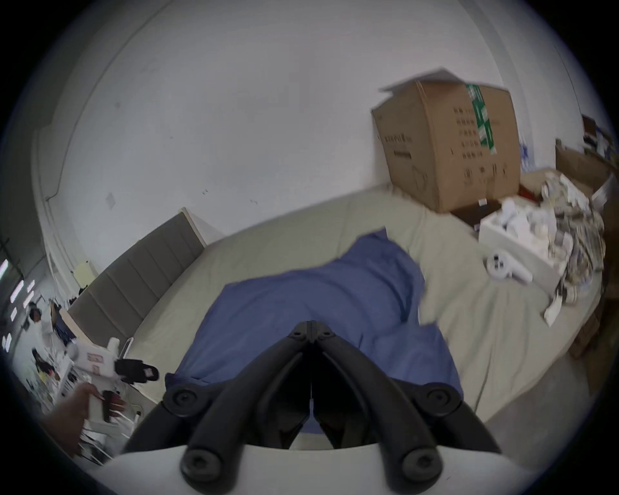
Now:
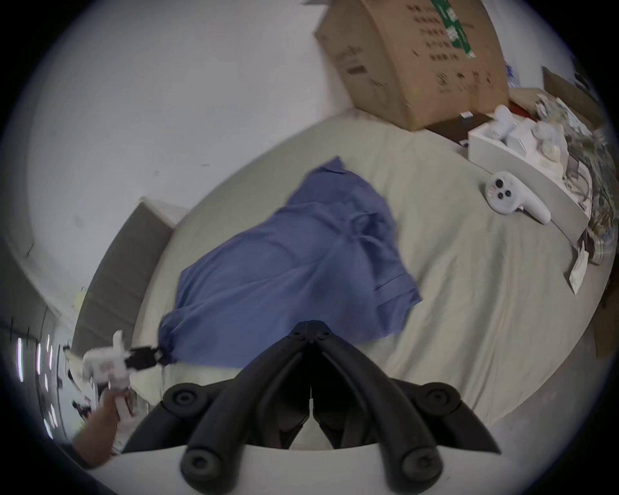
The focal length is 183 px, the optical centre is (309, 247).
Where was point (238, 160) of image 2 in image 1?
[284, 206]
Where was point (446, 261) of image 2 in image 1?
[456, 306]
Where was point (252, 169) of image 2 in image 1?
[298, 218]
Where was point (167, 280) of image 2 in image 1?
[199, 292]
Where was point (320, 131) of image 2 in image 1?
[363, 200]
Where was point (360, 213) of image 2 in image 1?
[401, 272]
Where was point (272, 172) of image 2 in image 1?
[321, 227]
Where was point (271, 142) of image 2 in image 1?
[316, 198]
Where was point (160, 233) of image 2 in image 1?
[192, 247]
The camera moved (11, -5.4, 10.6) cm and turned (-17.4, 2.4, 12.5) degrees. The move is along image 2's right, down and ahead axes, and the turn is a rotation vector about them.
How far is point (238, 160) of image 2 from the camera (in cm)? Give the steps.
Same point in image 1: (284, 206)
Lens distortion: too large to triangulate
Depth by eye ≈ 97.8 cm
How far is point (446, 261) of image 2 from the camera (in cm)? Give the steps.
Same point in image 1: (456, 306)
Lens distortion: too large to triangulate
Depth by eye ≈ 19.4 cm
